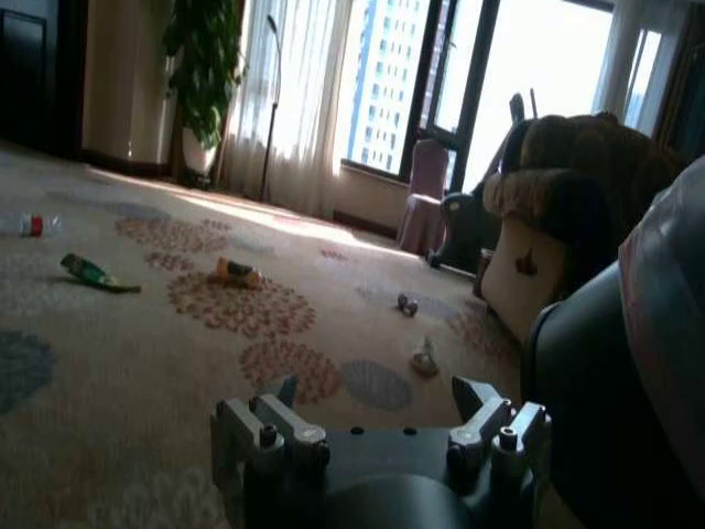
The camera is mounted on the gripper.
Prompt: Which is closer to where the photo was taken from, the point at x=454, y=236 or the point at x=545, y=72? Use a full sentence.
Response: For the point at x=454, y=236 versus the point at x=545, y=72, closer to the camera is the point at x=454, y=236.

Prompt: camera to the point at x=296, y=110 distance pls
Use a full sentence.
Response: The photo places the point at x=296, y=110 at a depth of 12.6 feet.

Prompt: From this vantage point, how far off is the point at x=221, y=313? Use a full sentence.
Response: The distance from the camera to the point at x=221, y=313 is 4.1 feet.

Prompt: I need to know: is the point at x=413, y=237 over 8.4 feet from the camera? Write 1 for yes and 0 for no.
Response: 1

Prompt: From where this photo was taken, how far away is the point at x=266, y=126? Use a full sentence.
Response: The z-distance from the camera to the point at x=266, y=126 is 12.7 feet.

